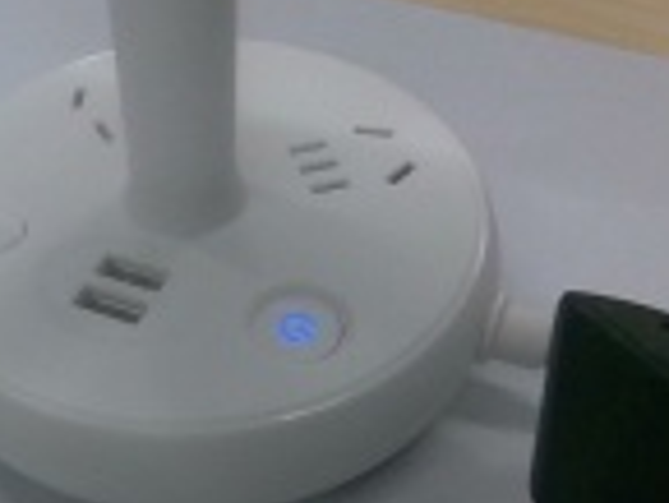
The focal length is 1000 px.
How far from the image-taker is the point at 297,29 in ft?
0.958

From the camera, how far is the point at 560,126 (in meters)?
0.265

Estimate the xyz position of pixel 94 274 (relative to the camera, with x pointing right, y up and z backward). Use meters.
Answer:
(-0.043, -0.004, -0.178)

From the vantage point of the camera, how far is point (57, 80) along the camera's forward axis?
0.728 feet

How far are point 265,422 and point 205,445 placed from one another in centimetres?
1.0

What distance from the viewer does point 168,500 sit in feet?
0.541

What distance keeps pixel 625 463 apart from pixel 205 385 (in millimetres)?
82

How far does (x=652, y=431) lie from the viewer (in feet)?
0.298

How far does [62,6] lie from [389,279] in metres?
0.168

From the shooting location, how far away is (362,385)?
0.542 ft

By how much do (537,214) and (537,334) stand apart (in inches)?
2.43

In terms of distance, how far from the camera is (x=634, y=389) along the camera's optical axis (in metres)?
0.093

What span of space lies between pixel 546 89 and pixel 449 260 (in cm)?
10.4

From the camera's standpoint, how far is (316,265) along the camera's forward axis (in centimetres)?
18.2

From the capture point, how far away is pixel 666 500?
9.0 cm

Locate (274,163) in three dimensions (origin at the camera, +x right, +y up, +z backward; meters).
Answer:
(-0.012, 0.017, -0.202)

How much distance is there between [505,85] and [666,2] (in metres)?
0.096

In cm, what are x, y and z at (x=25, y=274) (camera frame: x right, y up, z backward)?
(-5.6, -0.4, -17.7)
